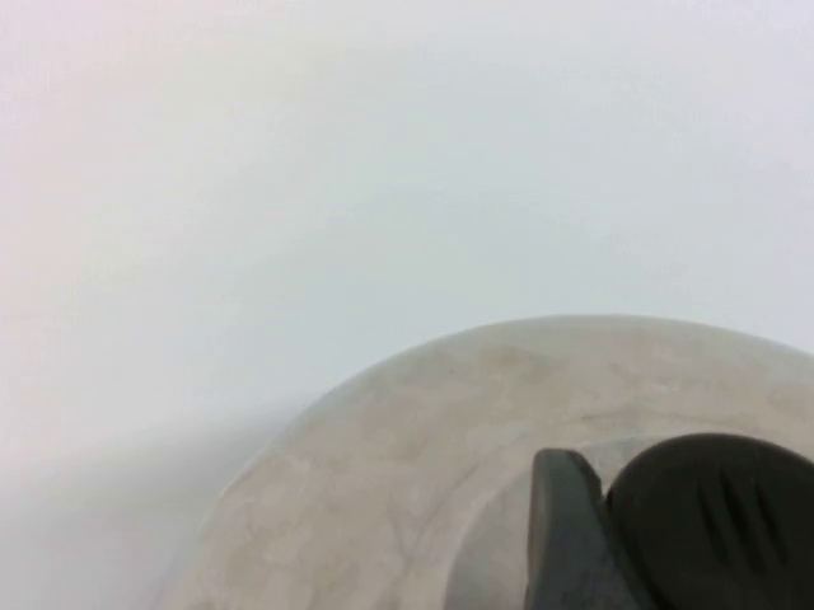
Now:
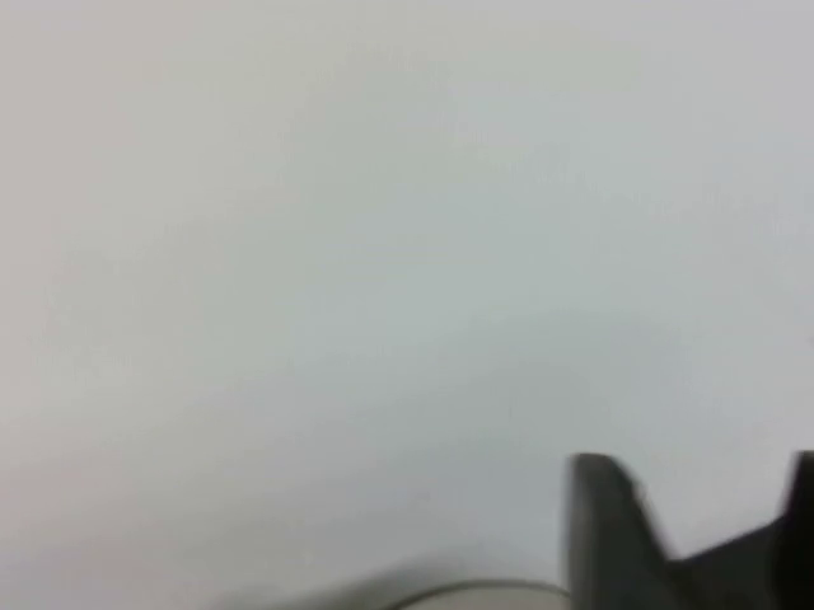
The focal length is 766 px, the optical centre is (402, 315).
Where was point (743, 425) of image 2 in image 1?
out of view
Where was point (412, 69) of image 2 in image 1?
out of view
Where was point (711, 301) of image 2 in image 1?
out of view
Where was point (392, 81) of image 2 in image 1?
out of view
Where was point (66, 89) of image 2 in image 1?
out of view
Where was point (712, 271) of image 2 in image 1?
out of view
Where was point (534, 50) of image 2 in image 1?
out of view
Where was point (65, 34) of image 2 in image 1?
out of view
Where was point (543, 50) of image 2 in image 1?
out of view
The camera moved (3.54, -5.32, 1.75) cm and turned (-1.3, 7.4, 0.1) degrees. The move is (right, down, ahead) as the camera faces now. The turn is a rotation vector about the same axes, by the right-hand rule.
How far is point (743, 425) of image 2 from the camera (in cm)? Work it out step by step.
In image 1: out of view, so can't triangulate
Depth ≈ 49.4 cm
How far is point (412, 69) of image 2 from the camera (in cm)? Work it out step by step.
In image 1: out of view, so can't triangulate
Depth ≈ 29.3 cm
